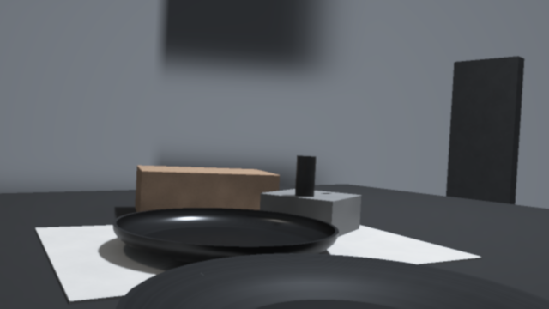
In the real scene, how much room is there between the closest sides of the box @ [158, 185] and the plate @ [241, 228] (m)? about 0.070 m
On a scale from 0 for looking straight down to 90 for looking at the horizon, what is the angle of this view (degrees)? about 89°
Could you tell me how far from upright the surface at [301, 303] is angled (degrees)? about 89°
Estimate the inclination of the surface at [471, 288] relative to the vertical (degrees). about 67°
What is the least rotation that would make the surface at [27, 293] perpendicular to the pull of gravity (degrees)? about 0°
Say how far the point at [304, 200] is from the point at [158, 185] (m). about 0.202 m
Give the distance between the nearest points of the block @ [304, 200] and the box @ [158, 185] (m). about 0.023 m
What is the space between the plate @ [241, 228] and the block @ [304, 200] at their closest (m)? about 0.004 m
